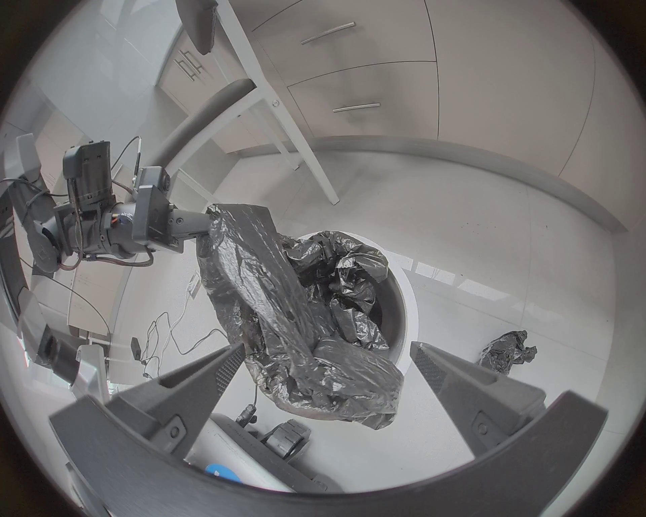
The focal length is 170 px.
Out of the surface at (434,320) and the surface at (372,206), the one further from the camera is the surface at (372,206).
The estimated depth of the surface at (462,150) from the camera is 15 inches.
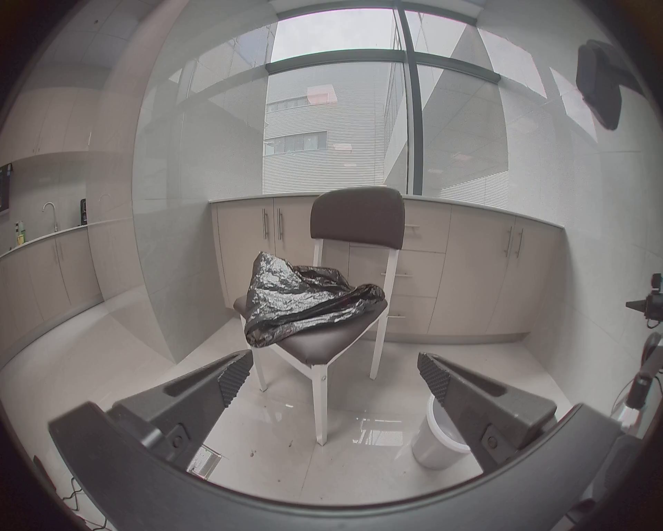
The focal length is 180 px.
Out of the surface at (201,191) and the surface at (330,177), the one further from the camera is the surface at (330,177).
The estimated depth of the surface at (190,129) from the camera is 24 inches.
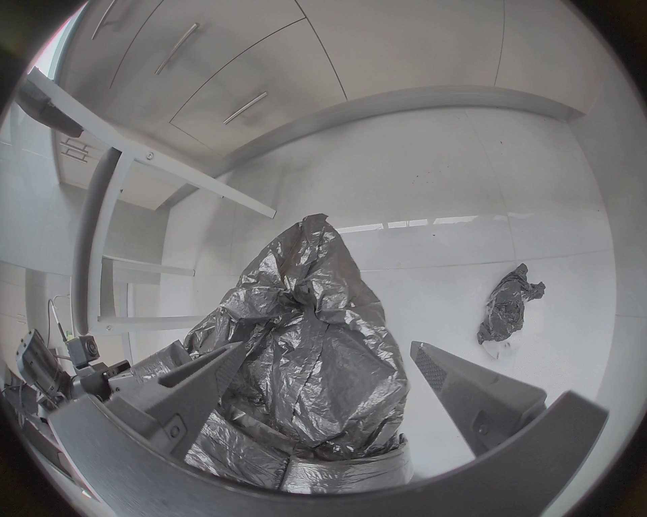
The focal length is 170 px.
Out of the surface at (330,147) and the surface at (429,305), the one further from the camera is the surface at (330,147).
The estimated depth of the surface at (435,203) from the camera is 13 inches.
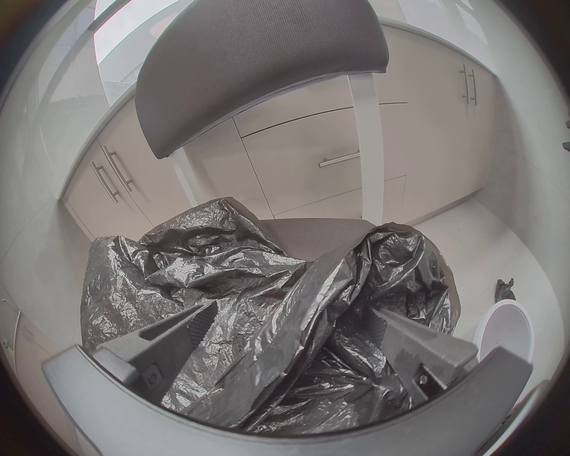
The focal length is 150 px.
Out of the surface at (360,96) and the surface at (238,211), the one further from the camera is the surface at (238,211).
The estimated depth of the surface at (389,118) from the camera is 12 inches.
